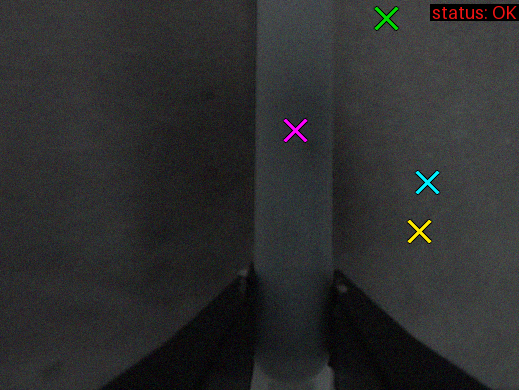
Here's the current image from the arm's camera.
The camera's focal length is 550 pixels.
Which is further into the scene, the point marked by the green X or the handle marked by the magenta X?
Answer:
The point marked by the green X
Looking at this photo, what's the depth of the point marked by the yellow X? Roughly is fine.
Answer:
23 centimetres
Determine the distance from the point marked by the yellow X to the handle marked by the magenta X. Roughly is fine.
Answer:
13 centimetres
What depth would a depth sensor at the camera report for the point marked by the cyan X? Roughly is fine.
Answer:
24 centimetres
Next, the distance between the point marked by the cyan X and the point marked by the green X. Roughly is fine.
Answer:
8 centimetres
